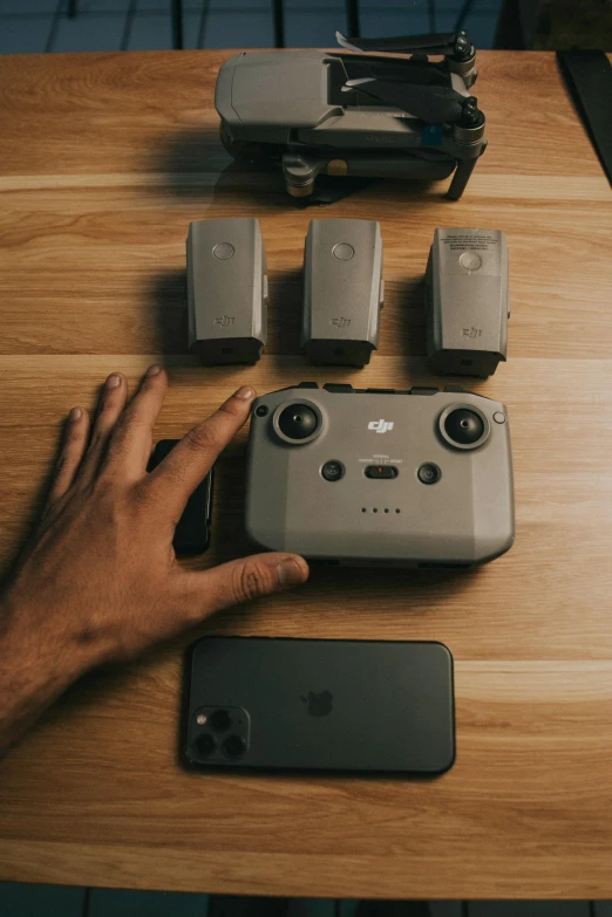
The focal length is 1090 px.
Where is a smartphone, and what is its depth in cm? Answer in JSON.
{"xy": [320, 705], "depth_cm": 61.9}
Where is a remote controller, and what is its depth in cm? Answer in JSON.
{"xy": [380, 474], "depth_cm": 63.4}
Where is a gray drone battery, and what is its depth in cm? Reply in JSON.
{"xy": [467, 301], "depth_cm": 66.7}
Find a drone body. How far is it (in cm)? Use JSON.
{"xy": [355, 111], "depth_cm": 70.3}
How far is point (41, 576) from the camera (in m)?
0.630
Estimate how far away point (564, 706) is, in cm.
61.8
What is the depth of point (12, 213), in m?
0.749
